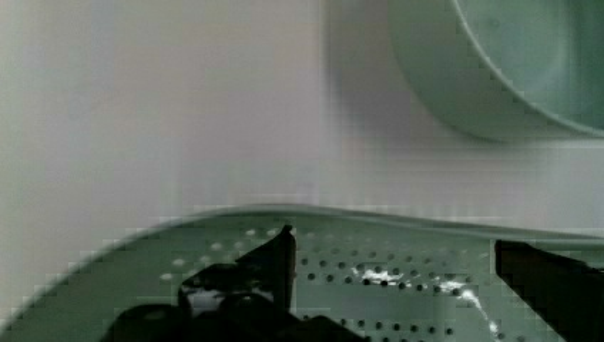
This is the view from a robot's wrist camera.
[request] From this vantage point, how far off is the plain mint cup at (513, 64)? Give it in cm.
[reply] 23.6 centimetres
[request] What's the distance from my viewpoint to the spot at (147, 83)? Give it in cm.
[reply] 20.2 centimetres
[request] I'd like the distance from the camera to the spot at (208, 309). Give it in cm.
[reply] 10.5 centimetres
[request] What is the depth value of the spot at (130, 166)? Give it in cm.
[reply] 20.2 centimetres
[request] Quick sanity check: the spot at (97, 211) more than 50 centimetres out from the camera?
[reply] no
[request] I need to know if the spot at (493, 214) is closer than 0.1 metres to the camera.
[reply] no
